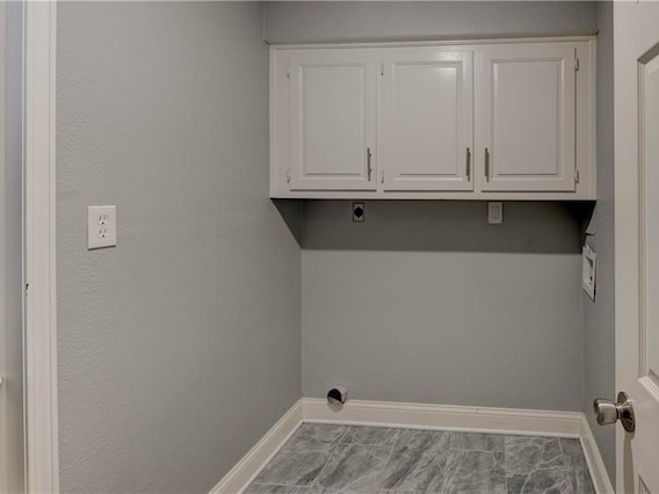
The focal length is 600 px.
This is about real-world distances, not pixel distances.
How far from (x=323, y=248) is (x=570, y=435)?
1.66m

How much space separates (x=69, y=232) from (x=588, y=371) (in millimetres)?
2525

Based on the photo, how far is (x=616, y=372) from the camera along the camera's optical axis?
111 centimetres

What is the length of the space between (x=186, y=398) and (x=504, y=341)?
1.83 meters

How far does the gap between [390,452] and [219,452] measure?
0.95 m

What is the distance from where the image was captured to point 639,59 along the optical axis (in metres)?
0.90

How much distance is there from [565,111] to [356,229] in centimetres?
123

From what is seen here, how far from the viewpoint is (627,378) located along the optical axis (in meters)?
1.01

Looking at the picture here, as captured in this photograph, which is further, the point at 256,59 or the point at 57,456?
the point at 256,59

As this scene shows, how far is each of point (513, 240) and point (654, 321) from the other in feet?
7.88

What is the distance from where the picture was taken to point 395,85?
2.91 meters

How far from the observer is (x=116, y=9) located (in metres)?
1.70

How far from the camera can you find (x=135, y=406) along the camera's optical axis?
5.97ft

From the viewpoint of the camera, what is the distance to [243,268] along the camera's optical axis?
2.60 metres

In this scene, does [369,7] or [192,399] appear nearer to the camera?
[192,399]

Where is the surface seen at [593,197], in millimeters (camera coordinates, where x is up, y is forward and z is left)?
(226, 2723, -1210)

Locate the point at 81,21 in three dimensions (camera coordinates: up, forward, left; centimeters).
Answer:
(58, 155, 64)

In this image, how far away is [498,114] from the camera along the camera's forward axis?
283 cm

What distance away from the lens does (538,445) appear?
3.02 metres

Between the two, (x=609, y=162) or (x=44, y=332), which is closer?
(x=44, y=332)

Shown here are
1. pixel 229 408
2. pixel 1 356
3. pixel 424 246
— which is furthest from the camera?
pixel 424 246

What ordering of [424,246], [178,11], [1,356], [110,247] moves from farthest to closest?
[424,246] > [178,11] > [110,247] > [1,356]

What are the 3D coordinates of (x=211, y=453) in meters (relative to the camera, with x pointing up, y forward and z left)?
(-0.81, 2.33, 0.46)
